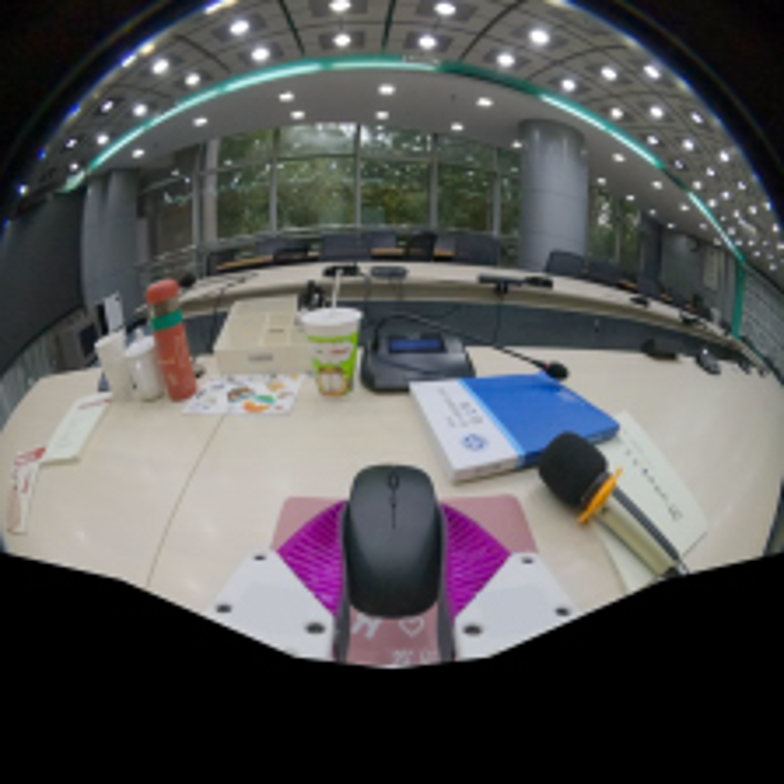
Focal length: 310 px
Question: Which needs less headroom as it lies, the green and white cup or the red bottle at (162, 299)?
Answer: The green and white cup.

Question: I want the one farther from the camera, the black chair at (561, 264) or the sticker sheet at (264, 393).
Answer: The black chair.

